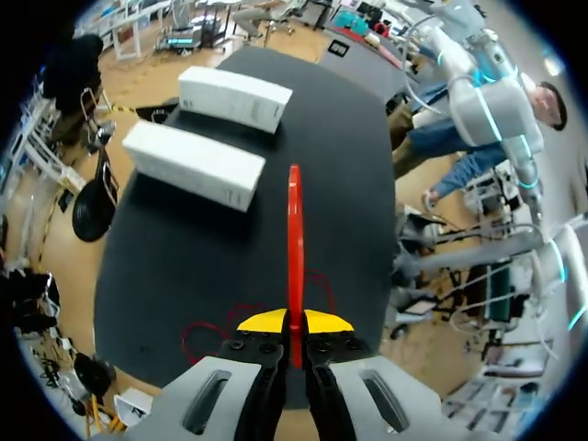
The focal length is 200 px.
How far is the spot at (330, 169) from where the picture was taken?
I'd say 47.9 cm.

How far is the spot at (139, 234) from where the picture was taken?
I'd say 29.1 cm.

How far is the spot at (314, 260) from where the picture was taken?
I'd say 40.4 cm.

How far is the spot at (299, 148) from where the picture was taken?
I'd say 46.4 cm.

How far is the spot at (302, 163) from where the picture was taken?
I'd say 45.5 cm.

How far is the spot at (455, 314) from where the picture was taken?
I'd say 131.8 cm.

